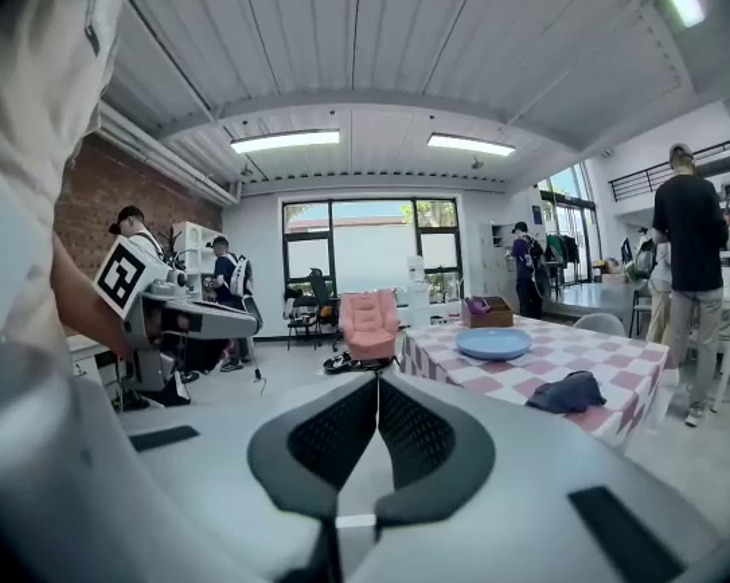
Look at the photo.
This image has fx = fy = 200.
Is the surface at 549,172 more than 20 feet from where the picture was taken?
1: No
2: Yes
1

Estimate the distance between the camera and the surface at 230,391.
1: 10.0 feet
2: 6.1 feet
2

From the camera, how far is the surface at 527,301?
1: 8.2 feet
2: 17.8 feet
1

